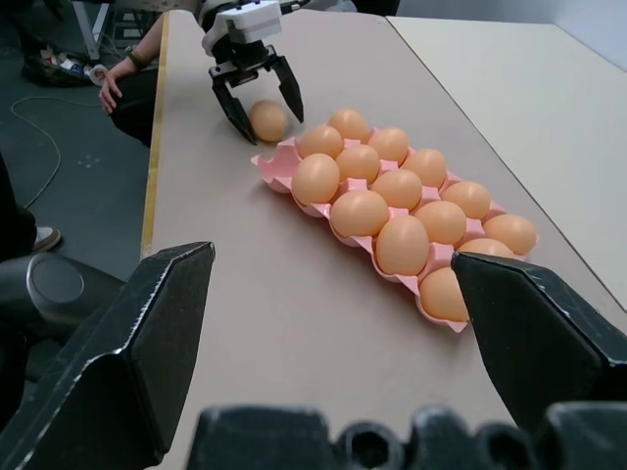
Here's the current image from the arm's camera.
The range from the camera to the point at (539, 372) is 0.070 meters.
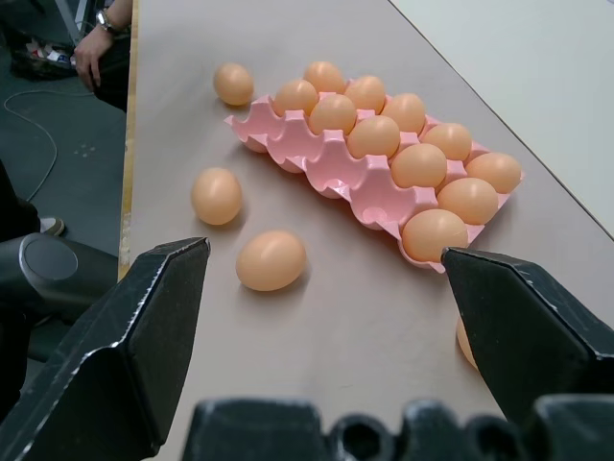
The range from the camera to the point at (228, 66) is 0.383 meters.
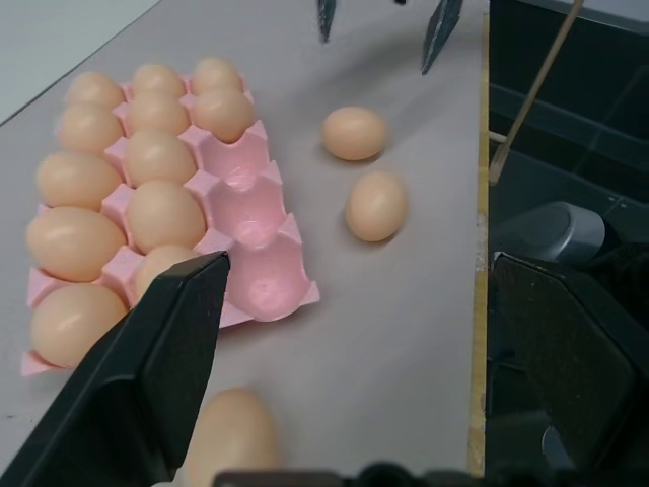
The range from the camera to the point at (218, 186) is 0.233 meters.
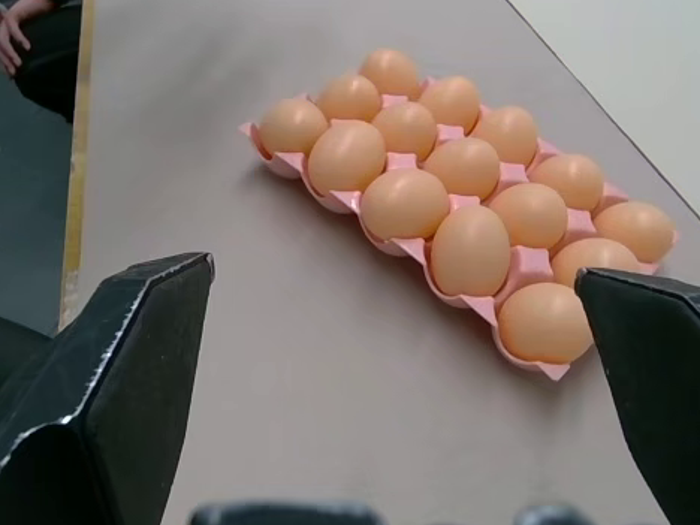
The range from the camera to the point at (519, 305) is 0.272 meters.
